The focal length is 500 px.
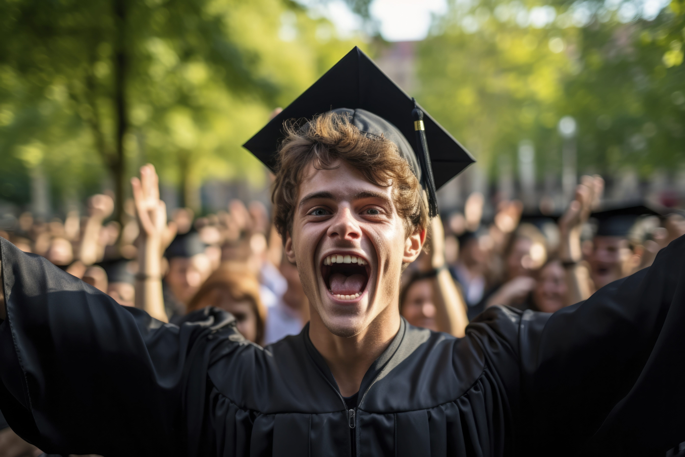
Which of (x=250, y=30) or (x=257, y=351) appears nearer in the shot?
(x=257, y=351)

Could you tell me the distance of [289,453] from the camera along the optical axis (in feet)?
5.46

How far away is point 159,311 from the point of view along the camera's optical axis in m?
2.71

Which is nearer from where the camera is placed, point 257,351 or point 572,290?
point 257,351

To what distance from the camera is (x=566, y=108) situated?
21.2ft

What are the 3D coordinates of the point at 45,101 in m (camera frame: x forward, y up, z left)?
(6.20, 1.58, 3.69)

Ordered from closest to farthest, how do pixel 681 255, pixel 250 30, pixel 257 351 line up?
1. pixel 681 255
2. pixel 257 351
3. pixel 250 30

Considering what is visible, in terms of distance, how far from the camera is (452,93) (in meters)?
16.0

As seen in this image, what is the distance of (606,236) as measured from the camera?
4.07 meters

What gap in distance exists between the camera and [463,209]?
48.5ft

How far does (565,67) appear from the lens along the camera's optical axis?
6953 millimetres

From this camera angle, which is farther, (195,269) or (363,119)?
(195,269)

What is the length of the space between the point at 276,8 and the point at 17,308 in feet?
21.1

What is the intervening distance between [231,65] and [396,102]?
492 cm

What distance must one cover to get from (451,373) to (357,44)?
9.72 metres

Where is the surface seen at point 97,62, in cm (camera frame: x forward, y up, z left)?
(588, 196, 288)

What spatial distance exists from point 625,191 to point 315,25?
94.5ft

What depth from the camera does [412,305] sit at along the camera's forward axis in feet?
11.3

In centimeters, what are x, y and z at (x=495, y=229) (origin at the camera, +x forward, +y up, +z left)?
(782, -2, -240)

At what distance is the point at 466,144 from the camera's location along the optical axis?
16.9 m

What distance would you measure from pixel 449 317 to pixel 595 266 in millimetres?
1903

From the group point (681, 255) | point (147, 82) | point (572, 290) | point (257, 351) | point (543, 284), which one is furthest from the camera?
point (147, 82)

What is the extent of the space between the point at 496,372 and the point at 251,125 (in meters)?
14.0
